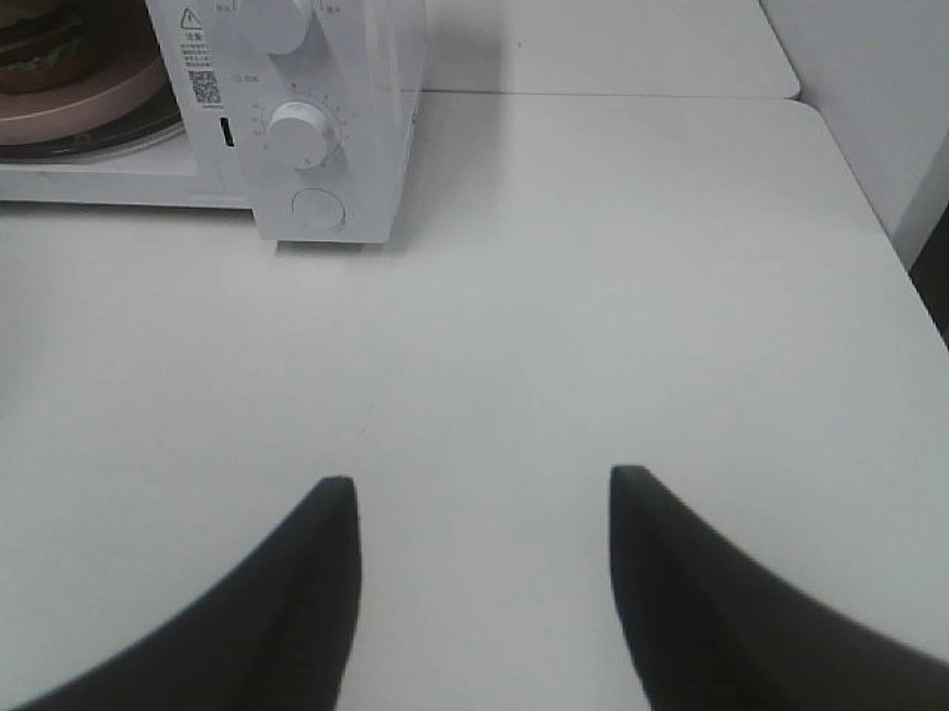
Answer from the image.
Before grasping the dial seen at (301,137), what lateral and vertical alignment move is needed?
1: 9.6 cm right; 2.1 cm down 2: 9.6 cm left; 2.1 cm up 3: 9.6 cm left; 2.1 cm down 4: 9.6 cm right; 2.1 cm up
2: 9.6 cm left; 2.1 cm up

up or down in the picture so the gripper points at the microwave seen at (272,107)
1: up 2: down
1: up

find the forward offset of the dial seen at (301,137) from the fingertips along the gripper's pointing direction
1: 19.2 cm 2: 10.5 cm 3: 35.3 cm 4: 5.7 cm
3: 35.3 cm

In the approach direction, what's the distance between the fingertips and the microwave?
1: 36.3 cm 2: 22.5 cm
1: 36.3 cm

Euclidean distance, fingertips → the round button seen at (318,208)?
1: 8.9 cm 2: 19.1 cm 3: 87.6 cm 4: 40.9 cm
4: 40.9 cm

